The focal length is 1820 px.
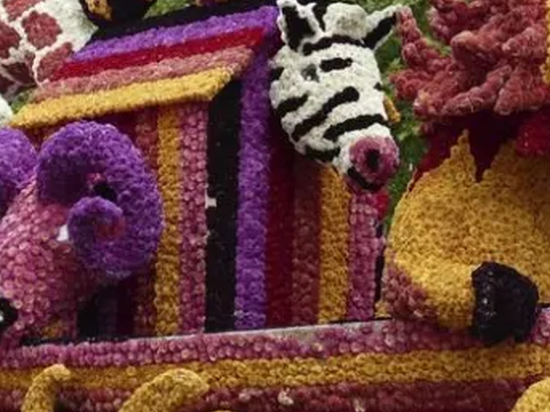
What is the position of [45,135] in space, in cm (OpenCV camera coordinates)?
(-136, -42, 1077)

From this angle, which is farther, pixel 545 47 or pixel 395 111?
pixel 395 111

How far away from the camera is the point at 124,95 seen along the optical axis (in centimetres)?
995

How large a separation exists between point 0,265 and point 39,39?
1.99 metres

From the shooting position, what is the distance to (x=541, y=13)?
7845 millimetres

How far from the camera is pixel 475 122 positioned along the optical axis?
318 inches

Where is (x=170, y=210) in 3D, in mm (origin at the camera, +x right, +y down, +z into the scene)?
(-552, 25, 9635)

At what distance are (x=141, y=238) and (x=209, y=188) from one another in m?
0.44

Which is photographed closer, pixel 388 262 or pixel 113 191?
pixel 388 262

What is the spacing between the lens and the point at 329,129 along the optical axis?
9197 millimetres

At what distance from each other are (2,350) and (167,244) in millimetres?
1136

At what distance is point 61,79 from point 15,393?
195cm

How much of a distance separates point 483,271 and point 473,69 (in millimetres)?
1085

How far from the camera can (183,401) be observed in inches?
336

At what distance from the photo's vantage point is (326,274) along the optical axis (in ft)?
31.9

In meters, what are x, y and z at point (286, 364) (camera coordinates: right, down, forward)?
(0.05, 0.72, 8.30)

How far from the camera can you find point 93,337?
978 cm

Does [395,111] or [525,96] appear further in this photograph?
[395,111]

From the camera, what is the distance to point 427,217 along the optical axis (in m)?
8.04

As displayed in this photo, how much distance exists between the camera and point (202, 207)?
9.55 metres

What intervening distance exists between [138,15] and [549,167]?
3.50 metres
